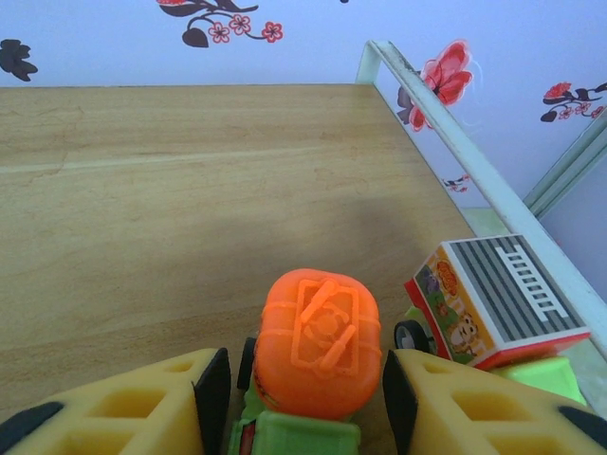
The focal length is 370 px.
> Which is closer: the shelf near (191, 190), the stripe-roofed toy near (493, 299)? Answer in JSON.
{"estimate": "stripe-roofed toy"}
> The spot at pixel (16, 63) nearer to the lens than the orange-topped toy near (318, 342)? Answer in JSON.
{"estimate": false}
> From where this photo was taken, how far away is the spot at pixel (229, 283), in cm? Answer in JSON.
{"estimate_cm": 11.8}
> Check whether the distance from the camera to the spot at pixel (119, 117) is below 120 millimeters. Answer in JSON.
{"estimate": false}
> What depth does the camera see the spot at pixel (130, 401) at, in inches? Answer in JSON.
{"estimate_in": 2.8}
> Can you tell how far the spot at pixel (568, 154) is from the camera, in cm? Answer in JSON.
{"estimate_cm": 57.6}
